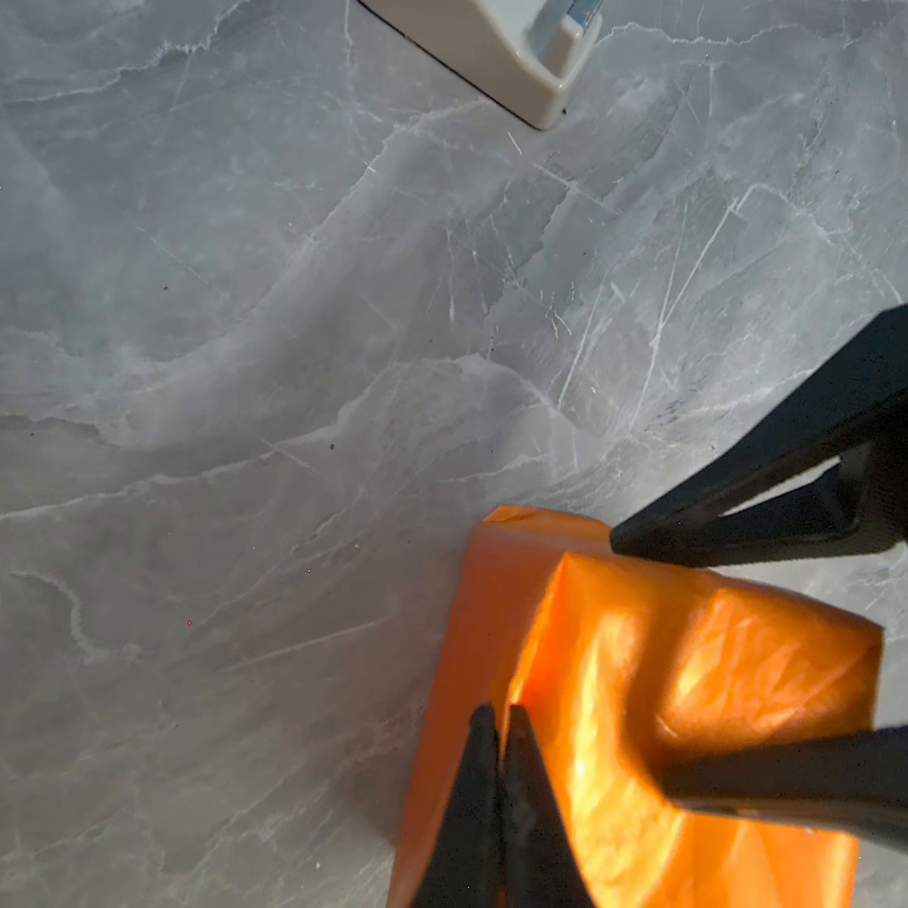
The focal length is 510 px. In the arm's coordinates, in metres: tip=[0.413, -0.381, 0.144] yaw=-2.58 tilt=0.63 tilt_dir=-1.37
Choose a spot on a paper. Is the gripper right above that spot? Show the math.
Paper: pixel (736, 668)
Going straight down, the gripper lands at: (421, 610)
Gap right in the picture ≈ 0.050 m
Gap up in the picture ≈ 0.009 m (as if seen from straight overhead; perspective puts the point's pixel below the landing spot)
Picture right, in the arm's axes = (cos(yaw), sin(yaw)) = (cos(-2.58), sin(-2.58)) = (-0.846, -0.533)
Picture up, in the arm's axes = (-sin(yaw), cos(yaw)) = (0.533, -0.846)
Move = gap right × picture right + gap up × picture up = 0.050 × (-0.846, -0.533) + 0.009 × (0.533, -0.846) = (-0.038, -0.034) m
Target = tip + move = (0.413, -0.381) + (-0.038, -0.034) = (0.375, -0.415) m
Length of the move = √((-0.038)² + (-0.034)²) = 0.051 m
Lined up (within 0.02 m)? 0.051 ≥ 0.02, so no
